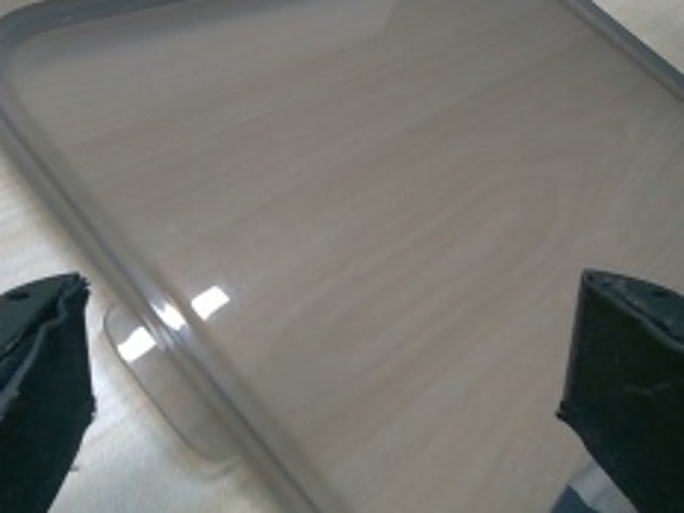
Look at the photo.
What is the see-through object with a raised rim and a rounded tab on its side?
A clear plastic lid or tray

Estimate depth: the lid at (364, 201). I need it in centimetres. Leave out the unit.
20.2

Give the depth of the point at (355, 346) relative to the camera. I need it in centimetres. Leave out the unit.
16.8

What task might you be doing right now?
Possibly reaching for a clear plastic lid or tray

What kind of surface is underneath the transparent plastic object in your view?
A light wood-grain surface

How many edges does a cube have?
Twelve

